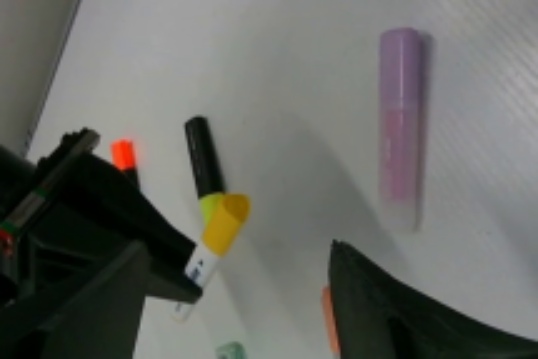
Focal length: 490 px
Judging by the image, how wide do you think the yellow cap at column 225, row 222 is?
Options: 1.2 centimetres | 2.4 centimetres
1.2 centimetres

